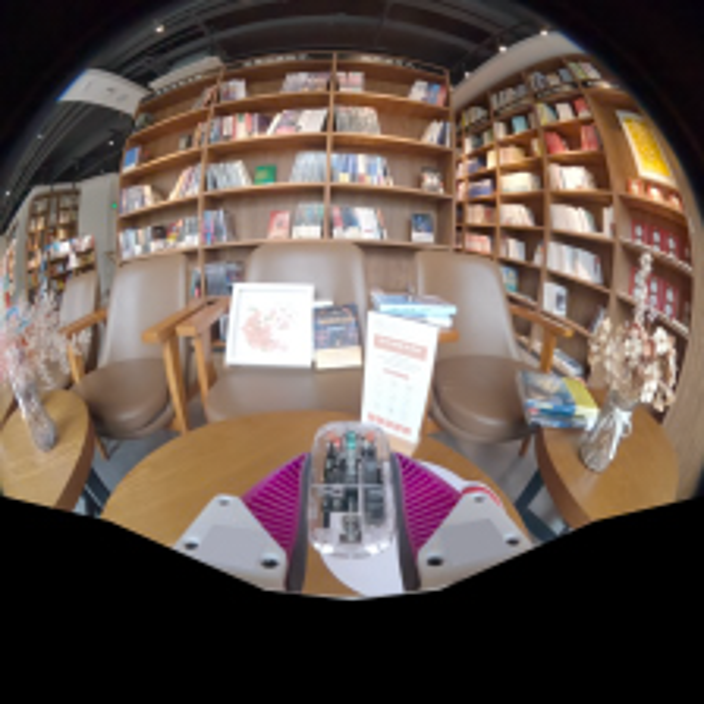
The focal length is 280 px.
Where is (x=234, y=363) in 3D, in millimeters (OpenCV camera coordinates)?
(-396, 40, 865)

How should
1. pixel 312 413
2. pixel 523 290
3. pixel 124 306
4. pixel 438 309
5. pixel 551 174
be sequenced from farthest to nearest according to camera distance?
pixel 523 290
pixel 551 174
pixel 124 306
pixel 438 309
pixel 312 413

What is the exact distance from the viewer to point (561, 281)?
192.4 centimetres

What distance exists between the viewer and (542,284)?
1.99 meters

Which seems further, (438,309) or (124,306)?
(124,306)

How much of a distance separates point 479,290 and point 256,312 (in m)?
0.90

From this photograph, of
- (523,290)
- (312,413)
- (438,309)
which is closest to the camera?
(312,413)

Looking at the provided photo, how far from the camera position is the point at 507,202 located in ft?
7.94

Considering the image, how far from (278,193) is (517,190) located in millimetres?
2293

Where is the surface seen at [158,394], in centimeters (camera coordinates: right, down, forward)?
(-61.0, 13.7, 70.1)

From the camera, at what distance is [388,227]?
1.99m

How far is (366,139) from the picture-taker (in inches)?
57.68

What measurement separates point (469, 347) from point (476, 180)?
10.633 feet

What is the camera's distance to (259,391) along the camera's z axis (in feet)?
2.47

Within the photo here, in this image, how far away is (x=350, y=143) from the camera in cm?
154.1

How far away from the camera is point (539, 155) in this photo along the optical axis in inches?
60.36

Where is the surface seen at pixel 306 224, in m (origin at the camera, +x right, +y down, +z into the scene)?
(-0.304, -0.838, 1.678)

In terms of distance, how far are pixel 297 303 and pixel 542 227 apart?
90.50 inches

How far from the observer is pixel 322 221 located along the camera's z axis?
1.69 m

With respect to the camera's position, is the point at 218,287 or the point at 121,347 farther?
the point at 218,287

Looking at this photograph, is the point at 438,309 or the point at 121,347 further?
the point at 121,347

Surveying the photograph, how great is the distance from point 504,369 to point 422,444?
0.70 metres

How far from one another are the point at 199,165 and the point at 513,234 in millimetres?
3169
